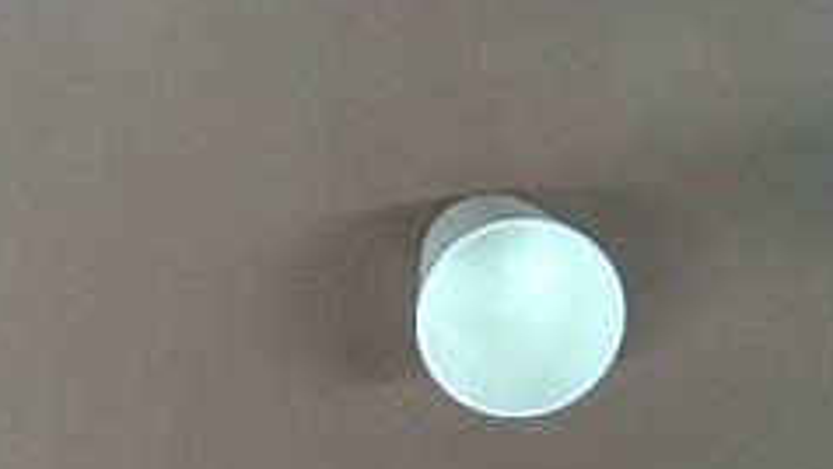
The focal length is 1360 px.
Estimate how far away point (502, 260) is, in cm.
50.4
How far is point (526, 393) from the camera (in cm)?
50.9
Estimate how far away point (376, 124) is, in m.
0.575
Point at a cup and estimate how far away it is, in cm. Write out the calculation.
Position in the image: (519, 309)
Edge pixels: (521, 201), (521, 414)
Span in pixels = 414 − 201 = 213 px
Actual span ≈ 8.0 cm
Depth = focal length × actual span / span in pixels = 1360 × 8.0 / 213 = 51.1 cm
